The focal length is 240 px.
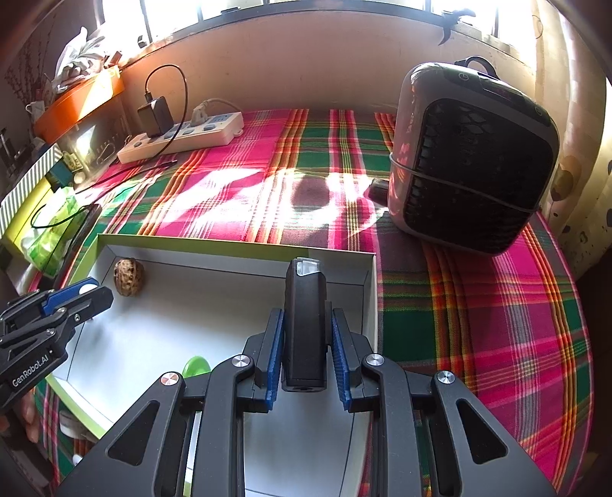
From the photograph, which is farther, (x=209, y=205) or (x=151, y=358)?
(x=209, y=205)

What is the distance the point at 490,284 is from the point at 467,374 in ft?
0.25

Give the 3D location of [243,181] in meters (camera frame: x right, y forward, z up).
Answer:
(-0.064, 0.231, 0.079)

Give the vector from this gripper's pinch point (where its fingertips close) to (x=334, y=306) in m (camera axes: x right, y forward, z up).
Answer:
(0.017, 0.015, 0.006)

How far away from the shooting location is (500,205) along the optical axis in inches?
4.30

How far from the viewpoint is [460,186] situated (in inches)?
4.52

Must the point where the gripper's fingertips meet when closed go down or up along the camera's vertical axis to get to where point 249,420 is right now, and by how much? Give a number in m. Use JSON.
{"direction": "down", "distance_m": 0.055}

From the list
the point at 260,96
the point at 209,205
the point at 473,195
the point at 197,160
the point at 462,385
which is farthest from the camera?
the point at 260,96

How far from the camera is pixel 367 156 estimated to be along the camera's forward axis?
9.84 inches

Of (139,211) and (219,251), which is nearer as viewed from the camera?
(219,251)

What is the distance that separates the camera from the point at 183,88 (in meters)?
0.35

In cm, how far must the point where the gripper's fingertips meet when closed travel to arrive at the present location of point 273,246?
4.7

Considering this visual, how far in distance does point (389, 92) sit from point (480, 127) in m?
0.32

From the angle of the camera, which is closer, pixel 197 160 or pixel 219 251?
pixel 219 251

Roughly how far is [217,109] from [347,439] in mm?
484

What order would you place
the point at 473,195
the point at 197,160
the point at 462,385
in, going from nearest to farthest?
the point at 462,385, the point at 473,195, the point at 197,160

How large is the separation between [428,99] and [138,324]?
0.787ft

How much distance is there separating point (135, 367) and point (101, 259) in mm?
114

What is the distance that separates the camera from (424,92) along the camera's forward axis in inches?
3.61

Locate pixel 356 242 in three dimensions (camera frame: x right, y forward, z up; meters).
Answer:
(0.039, 0.175, 0.011)

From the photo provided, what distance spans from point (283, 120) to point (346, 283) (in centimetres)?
29.9

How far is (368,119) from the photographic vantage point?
0.32m

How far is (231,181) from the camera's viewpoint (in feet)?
0.76

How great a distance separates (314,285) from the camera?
11.4 centimetres

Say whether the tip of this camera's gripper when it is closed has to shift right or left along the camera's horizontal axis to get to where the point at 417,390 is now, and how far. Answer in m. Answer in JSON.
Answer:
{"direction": "right", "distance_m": 0.037}

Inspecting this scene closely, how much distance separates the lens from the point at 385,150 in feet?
0.85

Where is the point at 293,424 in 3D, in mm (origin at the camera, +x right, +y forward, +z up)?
(-6, 105, -91)
